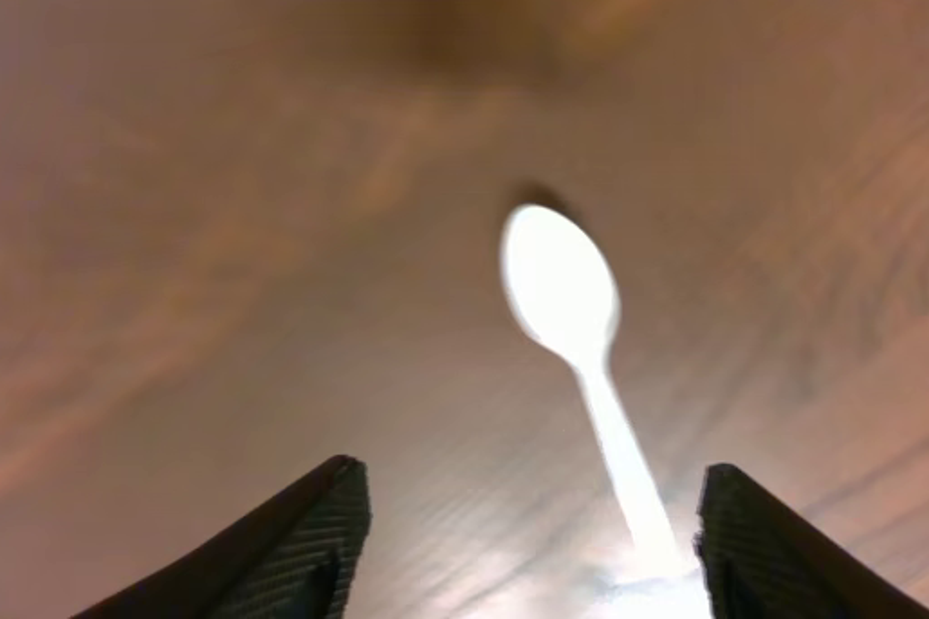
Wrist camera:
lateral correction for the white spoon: right
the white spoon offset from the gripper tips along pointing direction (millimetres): 150
